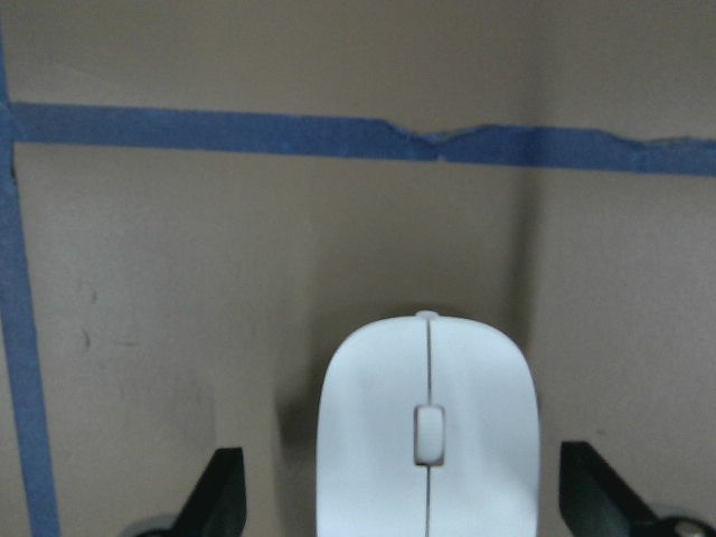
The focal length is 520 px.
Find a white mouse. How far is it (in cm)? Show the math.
Location: (429, 448)
Edge pixels: (319, 424), (537, 424)
Size in pixels = 537 - 319 = 218 px
Physical size ≈ 5.6 cm
Distance = focal length * physical size / size in pixels = 520 * 5.6 / 218 = 13.4 cm
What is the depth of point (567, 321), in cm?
14.2
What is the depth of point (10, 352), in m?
0.152
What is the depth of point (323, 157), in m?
0.134
